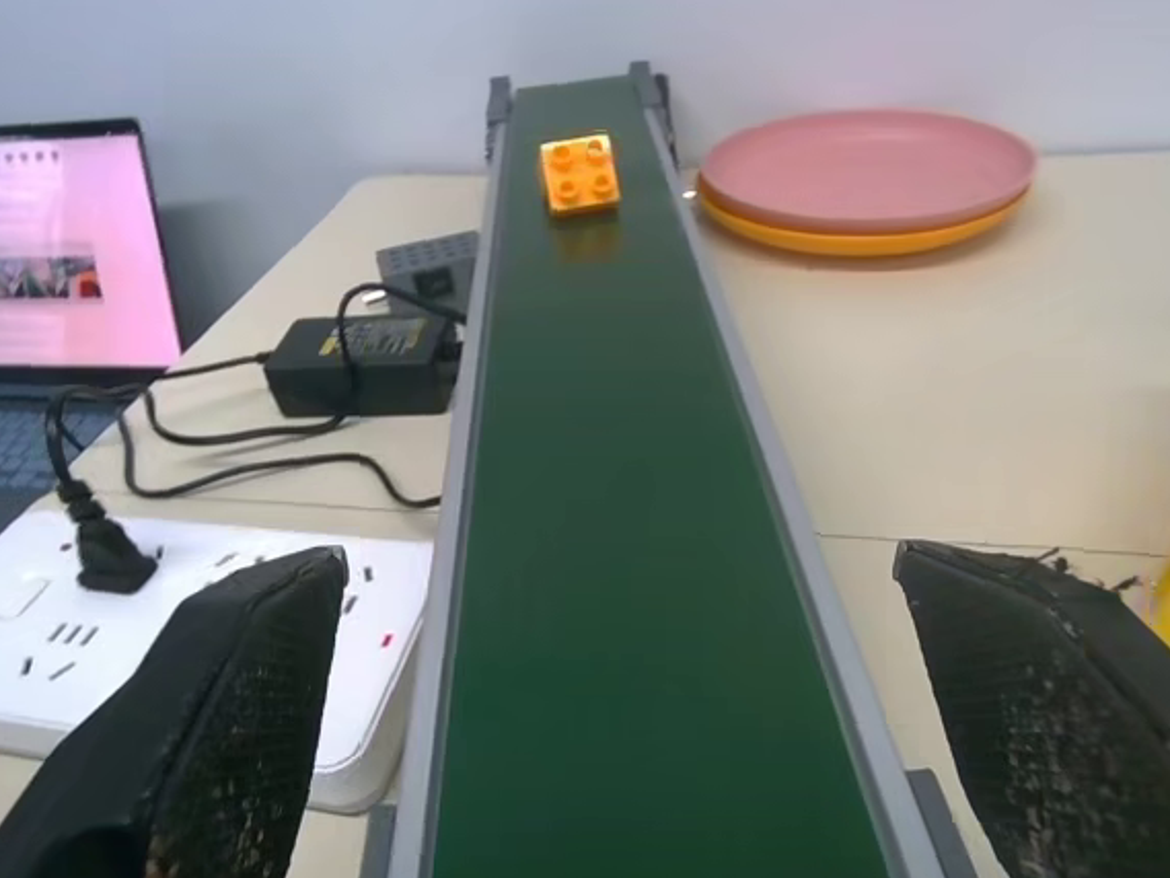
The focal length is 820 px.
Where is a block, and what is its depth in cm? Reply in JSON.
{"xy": [578, 169], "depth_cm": 38.8}
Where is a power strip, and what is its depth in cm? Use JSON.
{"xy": [25, 636], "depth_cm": 27.7}
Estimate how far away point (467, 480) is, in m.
0.238
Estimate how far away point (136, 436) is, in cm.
42.1
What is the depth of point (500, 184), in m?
0.447
